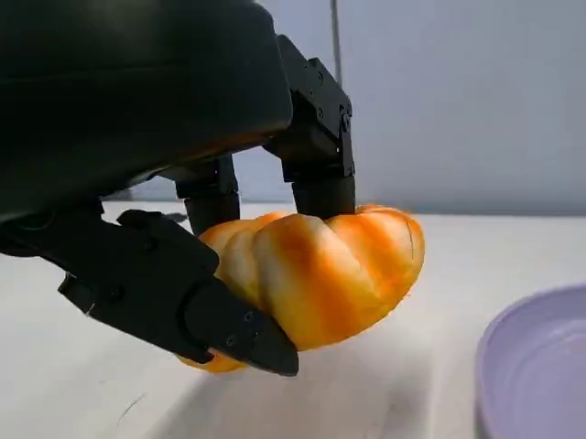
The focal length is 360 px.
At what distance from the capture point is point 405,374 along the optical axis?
0.178 m

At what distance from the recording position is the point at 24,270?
1.241 ft

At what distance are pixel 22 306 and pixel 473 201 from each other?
0.418 meters

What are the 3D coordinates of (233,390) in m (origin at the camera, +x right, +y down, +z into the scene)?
(-0.034, 0.091, 0.192)

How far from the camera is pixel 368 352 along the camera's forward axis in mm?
196

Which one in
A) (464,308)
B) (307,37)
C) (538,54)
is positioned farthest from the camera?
(307,37)

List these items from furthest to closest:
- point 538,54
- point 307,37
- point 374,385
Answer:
point 307,37
point 538,54
point 374,385

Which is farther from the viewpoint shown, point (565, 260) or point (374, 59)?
point (374, 59)

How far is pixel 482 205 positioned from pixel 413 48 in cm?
16.1

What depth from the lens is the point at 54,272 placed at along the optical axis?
365mm

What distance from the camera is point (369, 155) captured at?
0.371m

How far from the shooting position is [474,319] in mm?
207

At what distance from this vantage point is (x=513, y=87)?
0.989 feet

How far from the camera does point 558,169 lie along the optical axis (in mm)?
314

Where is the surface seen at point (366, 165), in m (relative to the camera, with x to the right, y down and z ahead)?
(0.071, -0.057, 0.376)

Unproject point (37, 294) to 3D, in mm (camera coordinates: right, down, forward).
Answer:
(-235, 66, 322)

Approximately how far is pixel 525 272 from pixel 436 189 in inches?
5.38

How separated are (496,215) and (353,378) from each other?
0.247 m

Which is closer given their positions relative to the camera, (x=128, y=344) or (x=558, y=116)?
(x=128, y=344)

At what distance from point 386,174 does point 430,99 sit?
0.271 feet

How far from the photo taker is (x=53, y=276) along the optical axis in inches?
13.99

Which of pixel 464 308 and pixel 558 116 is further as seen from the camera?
pixel 558 116

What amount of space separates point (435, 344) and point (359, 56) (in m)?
0.266
